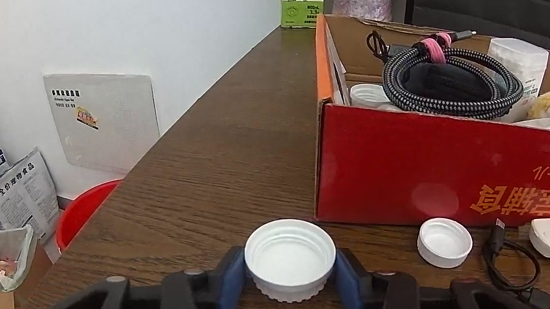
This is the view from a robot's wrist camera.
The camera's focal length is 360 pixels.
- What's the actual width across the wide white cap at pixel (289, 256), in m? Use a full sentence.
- From the image, the width of the wide white cap at pixel (289, 256) is estimated at 0.035 m.
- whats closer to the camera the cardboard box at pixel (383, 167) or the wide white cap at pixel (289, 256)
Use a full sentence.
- Comparing the cardboard box at pixel (383, 167) and the wide white cap at pixel (289, 256), the smaller distance from the camera belongs to the wide white cap.
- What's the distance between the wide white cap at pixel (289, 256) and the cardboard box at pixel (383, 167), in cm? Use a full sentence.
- The 3D distance between the wide white cap at pixel (289, 256) and the cardboard box at pixel (383, 167) comes to 6.4 cm.
